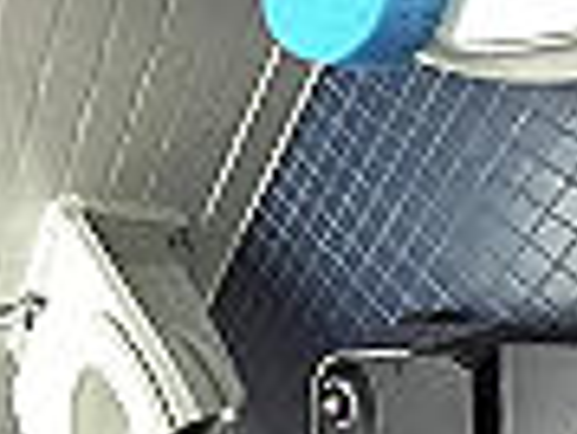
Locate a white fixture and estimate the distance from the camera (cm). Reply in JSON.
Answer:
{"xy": [113, 372], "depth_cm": 79.2}

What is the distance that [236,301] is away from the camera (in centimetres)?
133.9

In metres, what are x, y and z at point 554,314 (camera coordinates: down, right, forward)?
(0.136, 0.372, 0.782)

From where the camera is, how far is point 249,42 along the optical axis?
1.044 metres

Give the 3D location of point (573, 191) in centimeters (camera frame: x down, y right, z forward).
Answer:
(-3.6, 39.3, 76.3)

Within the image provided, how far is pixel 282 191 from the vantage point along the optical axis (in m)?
1.227

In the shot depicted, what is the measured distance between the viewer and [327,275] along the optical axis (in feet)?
3.671

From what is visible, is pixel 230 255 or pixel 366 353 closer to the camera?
pixel 366 353

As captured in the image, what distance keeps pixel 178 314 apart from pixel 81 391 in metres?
0.232

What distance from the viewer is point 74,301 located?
943 mm

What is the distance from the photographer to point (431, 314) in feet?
2.784

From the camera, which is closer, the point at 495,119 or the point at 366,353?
the point at 366,353

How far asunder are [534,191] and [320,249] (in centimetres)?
45.0

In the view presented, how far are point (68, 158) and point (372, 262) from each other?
560 mm

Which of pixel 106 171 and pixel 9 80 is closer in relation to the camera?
pixel 9 80

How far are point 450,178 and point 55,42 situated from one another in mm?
643

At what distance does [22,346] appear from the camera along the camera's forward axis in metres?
1.132

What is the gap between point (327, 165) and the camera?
1.124 meters
